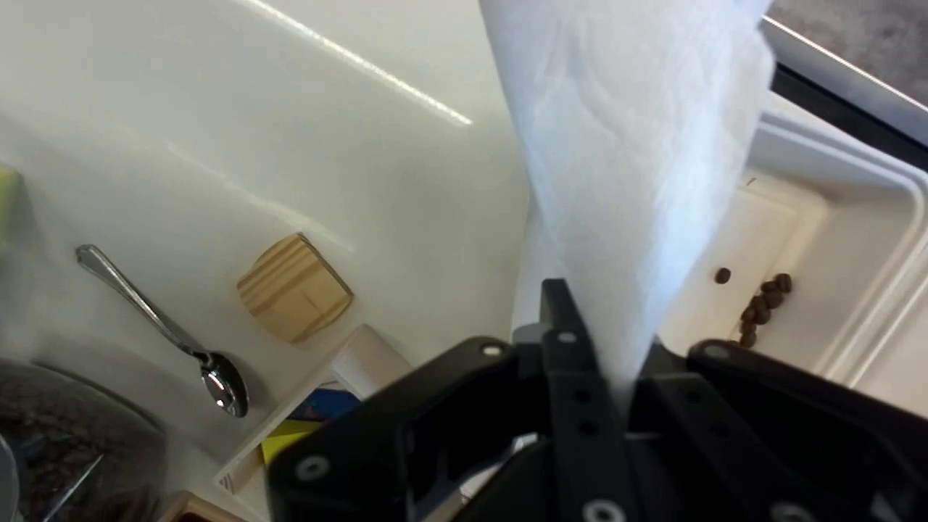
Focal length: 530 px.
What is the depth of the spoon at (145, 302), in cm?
38.1
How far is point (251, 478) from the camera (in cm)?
37.7
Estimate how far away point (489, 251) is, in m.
0.34
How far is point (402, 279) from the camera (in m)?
0.36
